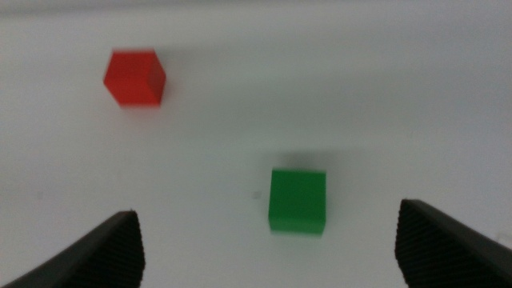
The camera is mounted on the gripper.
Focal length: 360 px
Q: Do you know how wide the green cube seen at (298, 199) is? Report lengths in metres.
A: 0.047
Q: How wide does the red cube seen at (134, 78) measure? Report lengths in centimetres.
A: 7.4
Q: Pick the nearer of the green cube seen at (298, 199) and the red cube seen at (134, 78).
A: green cube
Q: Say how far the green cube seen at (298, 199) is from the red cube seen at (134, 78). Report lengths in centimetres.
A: 22.0
